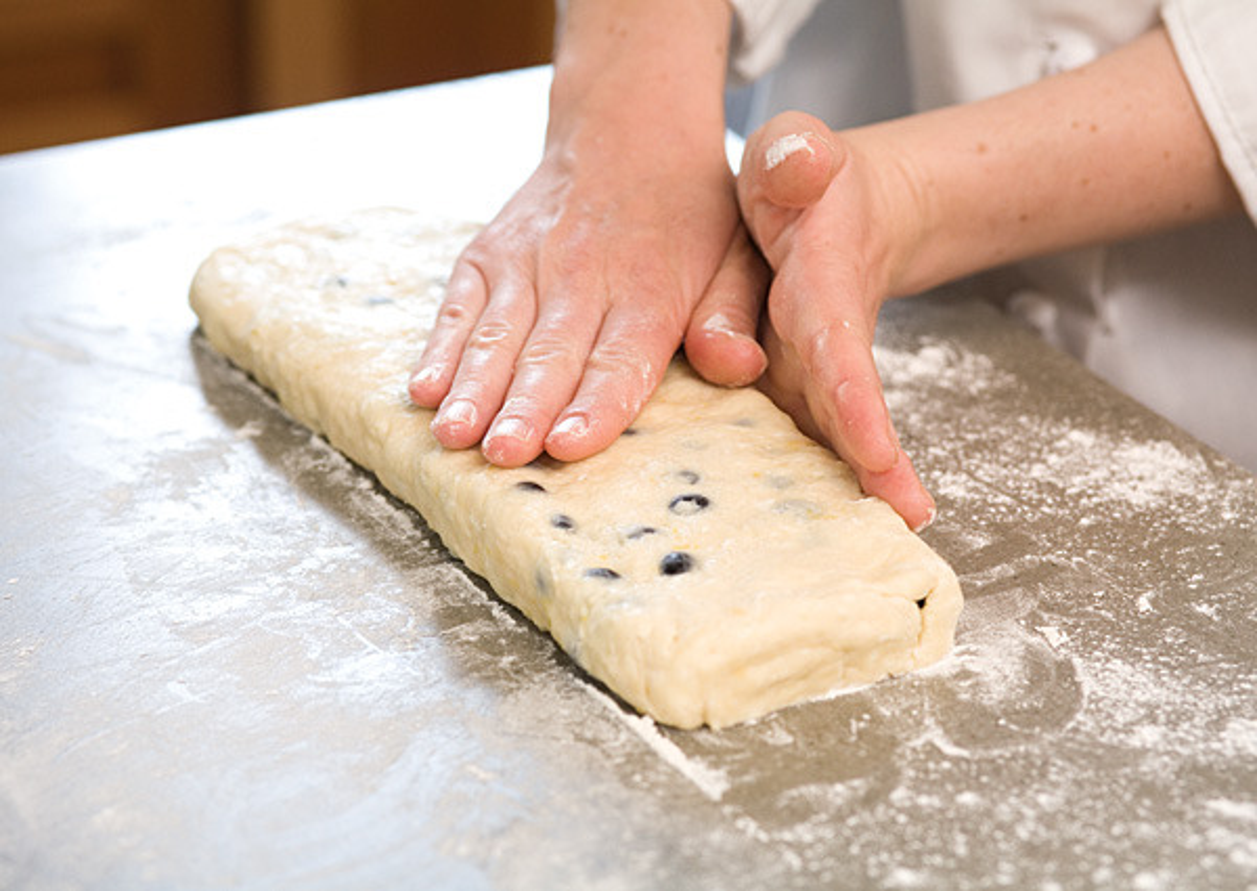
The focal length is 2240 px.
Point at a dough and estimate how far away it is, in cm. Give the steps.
Location: (606, 531)
Edges: (204, 267), (908, 669)
Span in the image = sqrt((908 - 204)^2 + (669 - 267)^2) = 811 px
True span ≈ 31.0 cm
Distance from the camera = focal length * true span / span in the image = 2240 * 31.0 / 811 = 85.6 cm
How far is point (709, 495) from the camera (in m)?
0.864
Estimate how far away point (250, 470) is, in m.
0.952
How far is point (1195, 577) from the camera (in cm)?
87.8
